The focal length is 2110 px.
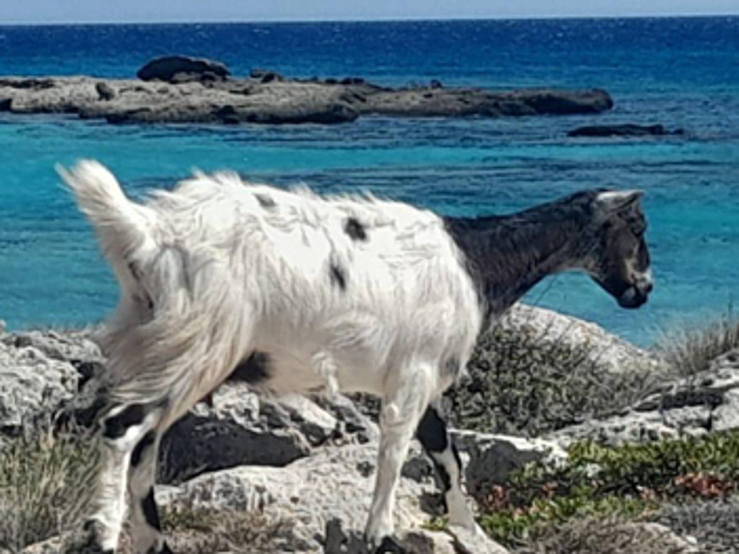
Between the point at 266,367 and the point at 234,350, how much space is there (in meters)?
0.26

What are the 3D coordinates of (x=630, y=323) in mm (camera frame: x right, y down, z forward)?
(3288, 585, 26616)

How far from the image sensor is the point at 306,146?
56687 millimetres

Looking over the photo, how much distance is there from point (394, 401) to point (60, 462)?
468 centimetres

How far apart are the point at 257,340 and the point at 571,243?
1734 mm

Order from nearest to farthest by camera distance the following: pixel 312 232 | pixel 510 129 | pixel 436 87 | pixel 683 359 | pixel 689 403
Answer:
1. pixel 312 232
2. pixel 689 403
3. pixel 683 359
4. pixel 510 129
5. pixel 436 87

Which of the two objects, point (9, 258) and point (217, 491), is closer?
point (217, 491)

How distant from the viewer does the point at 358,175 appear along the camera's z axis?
157 feet

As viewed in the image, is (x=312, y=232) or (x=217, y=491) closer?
(x=312, y=232)

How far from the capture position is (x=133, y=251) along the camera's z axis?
7.68 metres

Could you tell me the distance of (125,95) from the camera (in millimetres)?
71660

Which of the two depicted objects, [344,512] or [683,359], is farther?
[683,359]

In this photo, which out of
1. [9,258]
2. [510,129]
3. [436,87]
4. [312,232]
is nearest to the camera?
[312,232]

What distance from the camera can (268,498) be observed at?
11.1m

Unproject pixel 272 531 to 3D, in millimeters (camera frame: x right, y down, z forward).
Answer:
(-467, 1228, 10108)

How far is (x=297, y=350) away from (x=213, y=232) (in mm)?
583

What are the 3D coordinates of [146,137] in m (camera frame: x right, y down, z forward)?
(-6.36, -3.96, 60.17)

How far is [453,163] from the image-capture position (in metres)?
50.8

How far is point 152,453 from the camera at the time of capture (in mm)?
7925

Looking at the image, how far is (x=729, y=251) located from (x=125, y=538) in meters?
28.0

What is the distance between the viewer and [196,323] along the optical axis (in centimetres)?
766

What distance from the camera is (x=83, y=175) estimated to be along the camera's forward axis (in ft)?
25.2

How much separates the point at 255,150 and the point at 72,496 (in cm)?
4420
